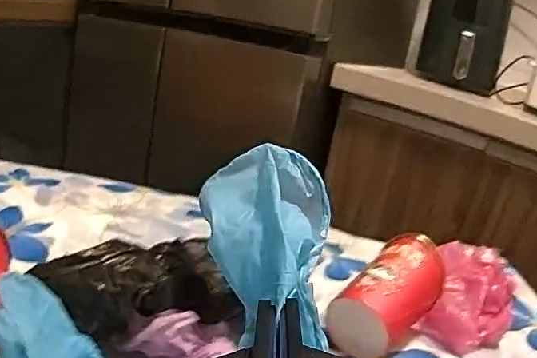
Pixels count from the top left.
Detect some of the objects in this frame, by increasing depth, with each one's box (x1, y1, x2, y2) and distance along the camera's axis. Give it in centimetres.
- black plastic bag: [29, 240, 243, 344], 24.0 cm
- pink plastic bag: [415, 241, 514, 356], 36.2 cm

